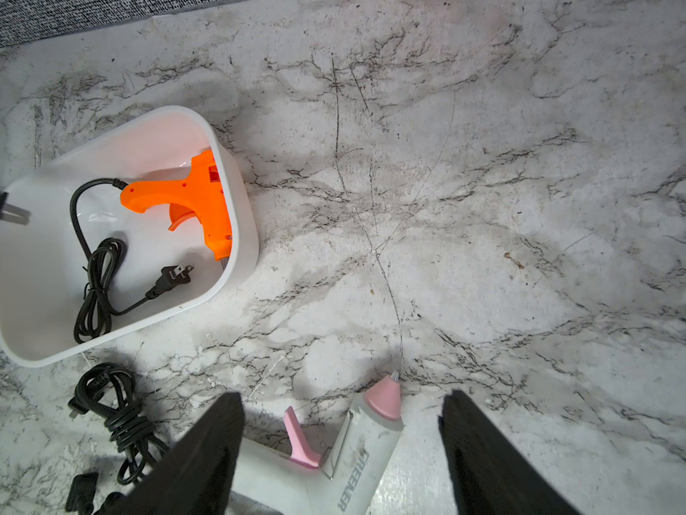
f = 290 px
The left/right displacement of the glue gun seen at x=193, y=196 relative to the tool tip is 15 cm left.
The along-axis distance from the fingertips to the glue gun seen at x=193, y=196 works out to 21 cm.
